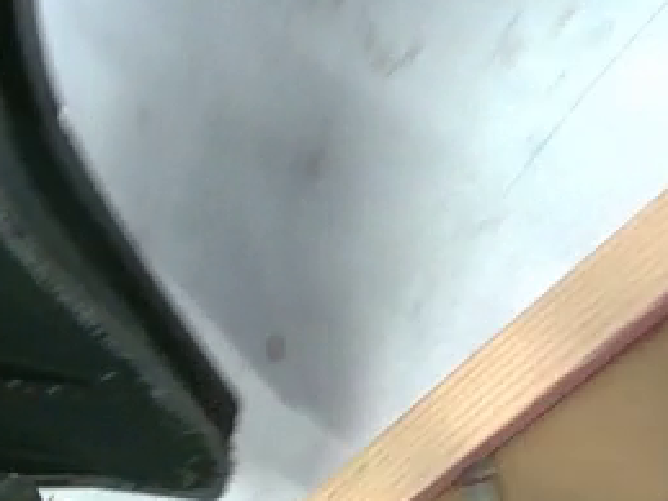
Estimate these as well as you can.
### Of the two, point (424,45) and point (646,383), which one is farther back?
point (424,45)

### closer one? point (68,497) / point (579,182)
point (579,182)

### Looking at this photo, is point (58,3) farther from the camera than point (558,256)?
yes

### Need depth of point (228,432) from the camera. Answer in inches. A rough figure will do. Leave out the unit.
10

### Not the pixel distance, the real one: how far is point (558,256) from point (58,3) in inches? A rough figure will do. Leave out the unit.
7

